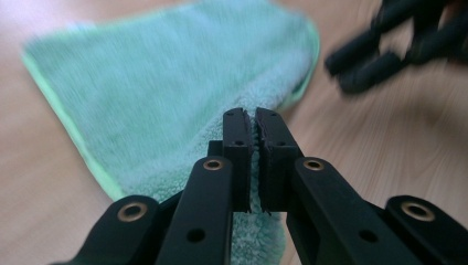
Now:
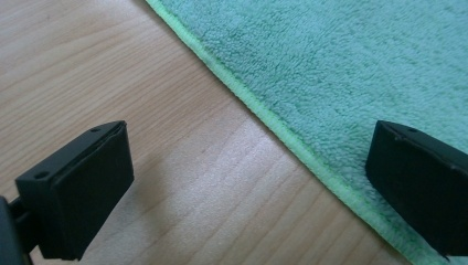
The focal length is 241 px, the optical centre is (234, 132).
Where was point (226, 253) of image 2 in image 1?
out of view
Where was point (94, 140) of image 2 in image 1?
on the gripper
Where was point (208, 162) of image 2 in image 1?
out of view
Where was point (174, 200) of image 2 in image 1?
out of view
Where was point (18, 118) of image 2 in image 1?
out of view
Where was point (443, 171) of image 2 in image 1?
on the gripper
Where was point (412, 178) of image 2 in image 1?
on the gripper
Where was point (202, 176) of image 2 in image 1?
out of view
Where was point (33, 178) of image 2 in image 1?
on the gripper
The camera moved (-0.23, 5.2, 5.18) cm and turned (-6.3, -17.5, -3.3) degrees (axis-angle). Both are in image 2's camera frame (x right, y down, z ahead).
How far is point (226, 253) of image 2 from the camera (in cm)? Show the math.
Match in image 1: out of view, so can't triangulate
Estimated depth ≈ 8.8 cm
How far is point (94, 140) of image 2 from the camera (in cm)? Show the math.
Match in image 1: it moves with the camera, so can't triangulate
Estimated depth ≈ 6.9 cm
